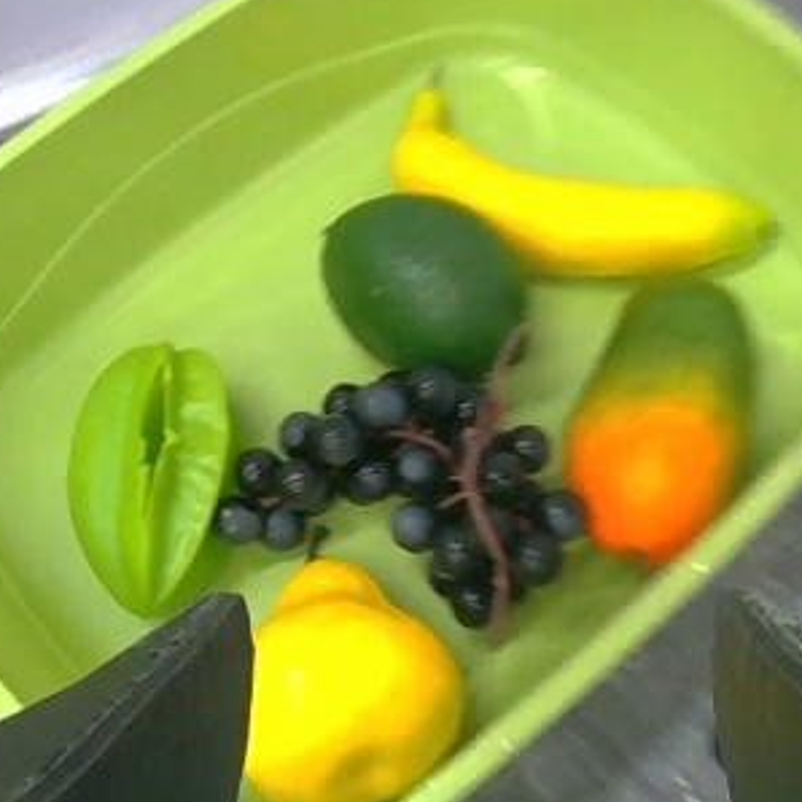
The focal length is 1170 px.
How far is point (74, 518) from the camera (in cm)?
40.1
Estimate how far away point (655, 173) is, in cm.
49.5
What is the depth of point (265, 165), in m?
0.49
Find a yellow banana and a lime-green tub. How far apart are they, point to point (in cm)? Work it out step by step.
Yellow banana: at (588, 227), depth ≈ 44.9 cm
Lime-green tub: at (122, 235), depth ≈ 46.3 cm
Difference in the image plane ≈ 18.5 cm
Depth difference = 46.3 − 44.9 = 1.4 cm
Total distance = √(difference in the image plane² + depth difference²) = √(18.5² + 1.4²) = 18.6 cm
